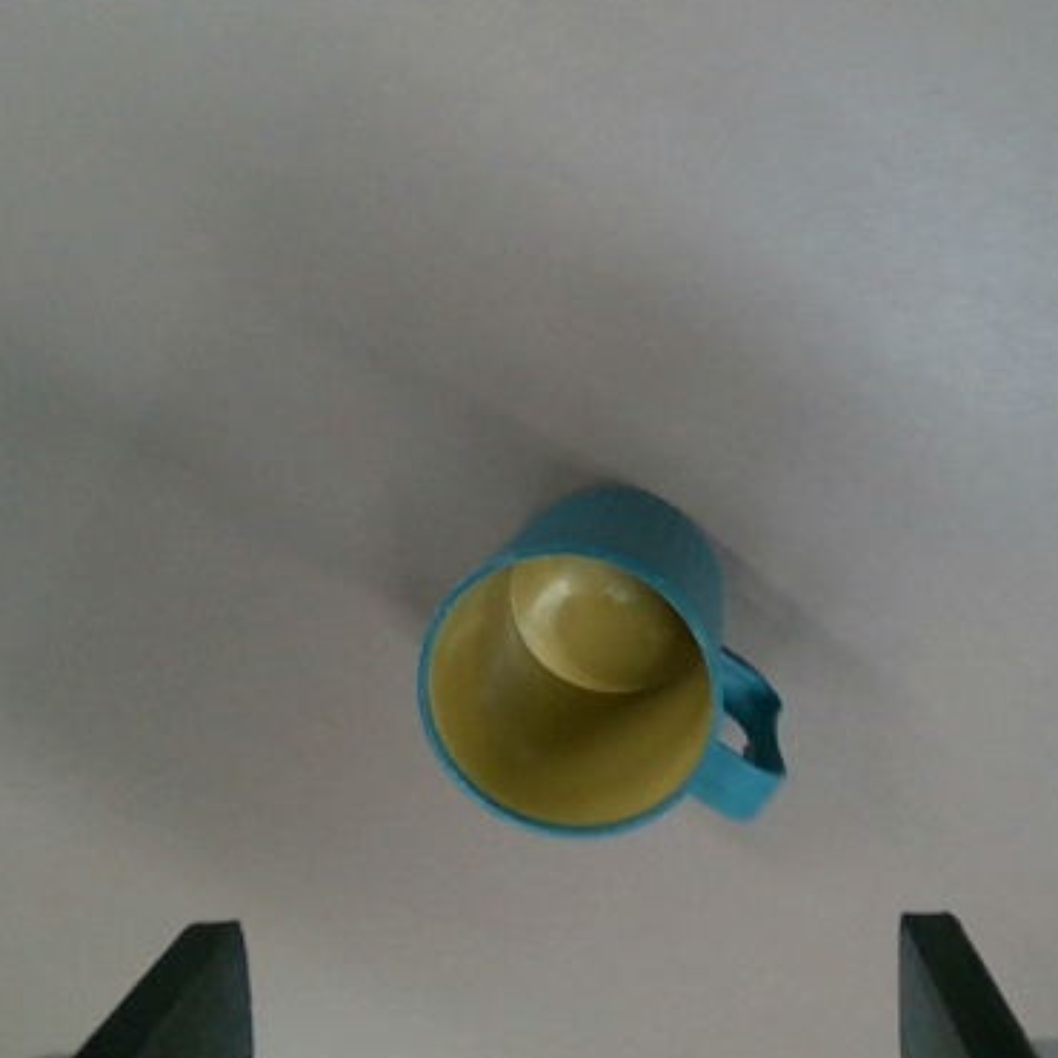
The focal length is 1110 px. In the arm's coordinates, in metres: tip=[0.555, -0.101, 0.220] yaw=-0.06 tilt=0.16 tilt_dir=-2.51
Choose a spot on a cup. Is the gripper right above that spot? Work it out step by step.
Cup: at (579, 679)
Spot straight below the gripper: (688, 567)
Gap right in the image: about -0.039 m
Gap up in the image: about -0.041 m
Image right, in the arm's axes = (cos(yaw), sin(yaw)) = (cos(-0.06), sin(-0.06)) = (0.998, -0.060)
Image up, in the arm's axes = (-sin(yaw), cos(yaw)) = (0.060, 0.998)
Move = gap right * image right + gap up * image up = -0.039 * (0.998, -0.060) + (-0.041) * (0.060, 0.998) = (-0.041, -0.039) m
New position = tip + move = (0.555, -0.101) + (-0.041, -0.039) = (0.514, -0.140) m
Length of the move = sqrt((-0.041)^2 + (-0.039)^2) = 0.057 m
Lined up (within 0.02 m)? 0.057 >= 0.02, so no
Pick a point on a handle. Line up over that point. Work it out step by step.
Handle: at (733, 784)
Spot straight below the gripper: (688, 567)
Gap right in the image: about 0.018 m
Gap up in the image: about -0.052 m
Image right, in the arm's axes = (cos(yaw), sin(yaw)) = (cos(-0.06), sin(-0.06)) = (0.998, -0.060)
Image up, in the arm's axes = (-sin(yaw), cos(yaw)) = (0.060, 0.998)
Move = gap right * image right + gap up * image up = 0.018 * (0.998, -0.060) + (-0.052) * (0.060, 0.998) = (0.015, -0.053) m
New position = tip + move = (0.555, -0.101) + (0.015, -0.053) = (0.570, -0.154) m
Length of the move = sqrt(0.015^2 + (-0.053)^2) = 0.055 m
Lined up to begin with (within 0.02 m)? 0.055 >= 0.02, so no
